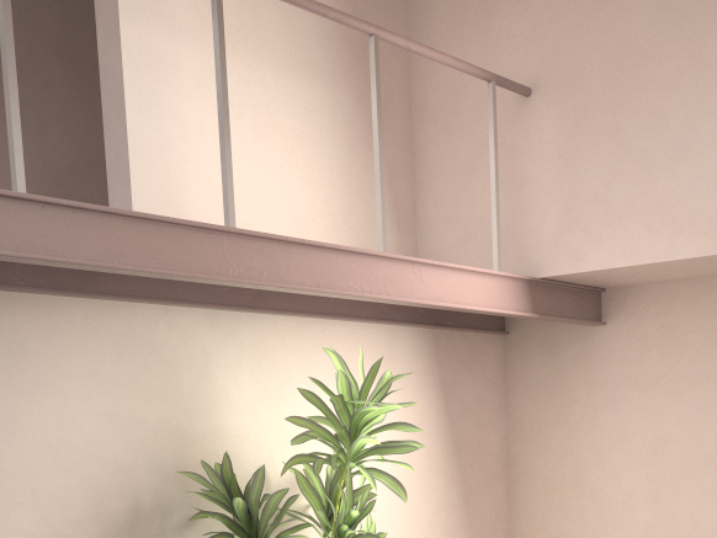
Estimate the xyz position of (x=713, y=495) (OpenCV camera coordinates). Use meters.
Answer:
(1.95, 1.19, 5.91)

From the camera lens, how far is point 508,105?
6.29 m

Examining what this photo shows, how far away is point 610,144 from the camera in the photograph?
5829 mm

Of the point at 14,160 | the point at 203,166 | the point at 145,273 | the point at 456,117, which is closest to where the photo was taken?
the point at 14,160

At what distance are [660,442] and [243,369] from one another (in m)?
2.41

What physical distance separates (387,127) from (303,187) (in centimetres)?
79

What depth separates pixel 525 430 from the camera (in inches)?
269

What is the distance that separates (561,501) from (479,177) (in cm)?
193

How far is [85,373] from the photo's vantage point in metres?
4.81

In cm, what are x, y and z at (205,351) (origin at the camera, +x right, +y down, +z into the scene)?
(-69, 38, 528)

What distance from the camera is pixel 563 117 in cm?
604

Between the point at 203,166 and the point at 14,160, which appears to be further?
the point at 203,166

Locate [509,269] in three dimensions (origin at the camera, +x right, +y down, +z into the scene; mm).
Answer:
(811, -5, 6181)

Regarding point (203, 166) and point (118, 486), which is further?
point (203, 166)

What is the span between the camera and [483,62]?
21.1 ft

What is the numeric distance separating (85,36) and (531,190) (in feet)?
9.47

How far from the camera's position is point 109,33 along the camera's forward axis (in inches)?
212

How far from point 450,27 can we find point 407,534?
2769 mm

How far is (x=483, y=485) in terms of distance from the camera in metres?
6.68

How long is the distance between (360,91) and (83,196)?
1844mm

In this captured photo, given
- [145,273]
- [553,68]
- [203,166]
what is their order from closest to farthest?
[145,273]
[203,166]
[553,68]

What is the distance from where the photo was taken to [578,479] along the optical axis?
652 centimetres

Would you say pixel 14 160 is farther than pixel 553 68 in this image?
No
